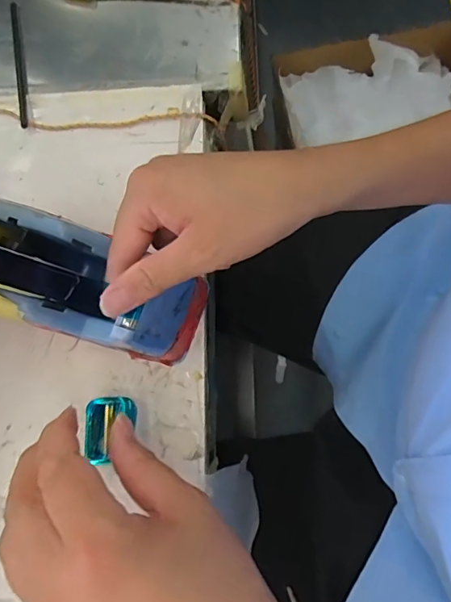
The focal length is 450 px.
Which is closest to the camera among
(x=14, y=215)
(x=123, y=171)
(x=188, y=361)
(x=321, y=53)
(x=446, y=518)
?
(x=446, y=518)

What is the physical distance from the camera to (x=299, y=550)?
434 mm

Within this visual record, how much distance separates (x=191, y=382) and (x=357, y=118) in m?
0.697

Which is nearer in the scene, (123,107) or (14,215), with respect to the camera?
(14,215)

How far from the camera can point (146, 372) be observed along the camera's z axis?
1.223ft

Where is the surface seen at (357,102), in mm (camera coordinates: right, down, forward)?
(254, -384, 809)

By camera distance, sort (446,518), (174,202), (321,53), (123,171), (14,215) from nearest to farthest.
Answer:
(174,202) → (446,518) → (14,215) → (123,171) → (321,53)

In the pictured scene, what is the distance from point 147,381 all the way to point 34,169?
21.6 cm

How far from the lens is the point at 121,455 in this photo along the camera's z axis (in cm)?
27.7

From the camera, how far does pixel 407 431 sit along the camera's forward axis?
326 millimetres

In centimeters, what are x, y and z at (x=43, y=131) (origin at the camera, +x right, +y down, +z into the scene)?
(-16.4, -15.7, 41.8)

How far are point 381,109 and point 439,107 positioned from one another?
0.383 feet

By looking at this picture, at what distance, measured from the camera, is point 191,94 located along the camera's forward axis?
1.333 feet

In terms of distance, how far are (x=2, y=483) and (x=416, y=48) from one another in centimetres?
100.4

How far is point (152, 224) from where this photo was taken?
26.5cm

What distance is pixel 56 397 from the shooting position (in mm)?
381

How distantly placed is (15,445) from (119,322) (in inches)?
6.32

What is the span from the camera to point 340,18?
1.547m

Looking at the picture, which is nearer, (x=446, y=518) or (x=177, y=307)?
(x=446, y=518)

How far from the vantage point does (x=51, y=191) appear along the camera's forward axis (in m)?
0.412

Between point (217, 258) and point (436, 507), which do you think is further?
point (436, 507)

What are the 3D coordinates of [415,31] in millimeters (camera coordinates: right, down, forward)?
(387, -552, 822)

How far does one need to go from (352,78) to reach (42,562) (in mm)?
823
